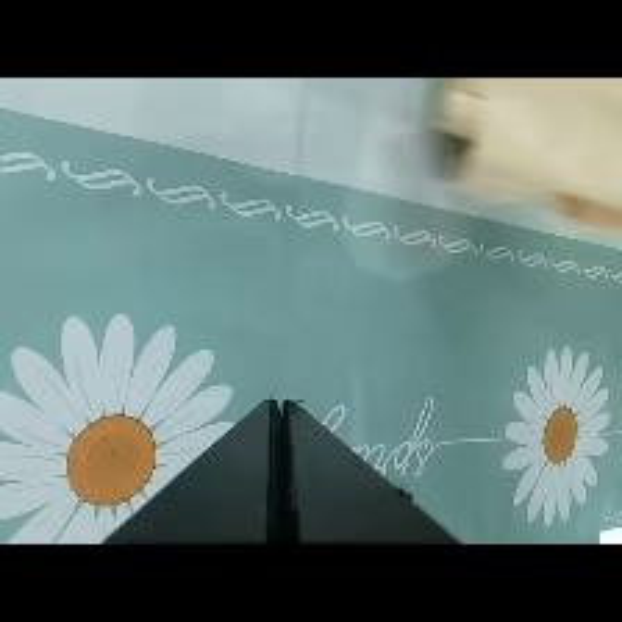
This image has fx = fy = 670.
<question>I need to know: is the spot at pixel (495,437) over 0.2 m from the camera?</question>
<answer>yes</answer>
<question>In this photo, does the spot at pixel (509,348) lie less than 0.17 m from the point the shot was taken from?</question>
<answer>no</answer>
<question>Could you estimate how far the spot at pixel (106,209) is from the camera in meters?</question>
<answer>0.268</answer>
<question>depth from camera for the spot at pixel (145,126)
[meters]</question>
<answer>0.274</answer>
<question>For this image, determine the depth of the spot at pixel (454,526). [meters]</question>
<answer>0.397</answer>
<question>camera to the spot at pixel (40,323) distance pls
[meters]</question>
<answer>0.256</answer>
